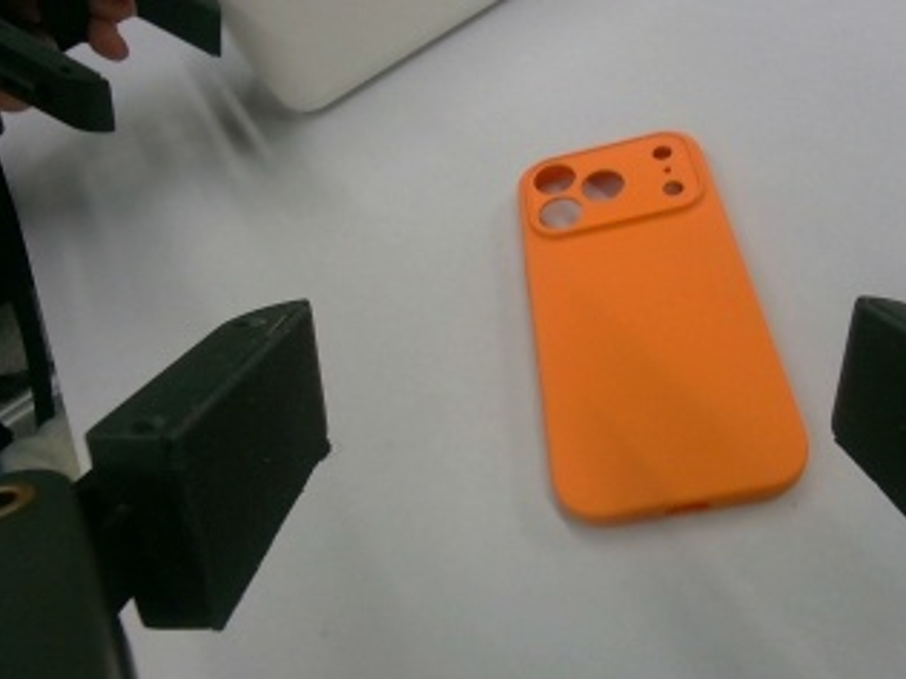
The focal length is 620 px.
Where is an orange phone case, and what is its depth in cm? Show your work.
Location: (672, 422)
Opposite edges: (538, 344), (759, 308)
Apparent size = √((759 - 538)² + (344 - 308)²) = 224 px
True size ≈ 7.1 cm
Depth = focal length · true size / apparent size = 620 · 7.1 / 224 = 19.7 cm
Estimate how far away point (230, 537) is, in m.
0.07
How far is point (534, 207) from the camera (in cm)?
24.1
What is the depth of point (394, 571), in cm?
18.8
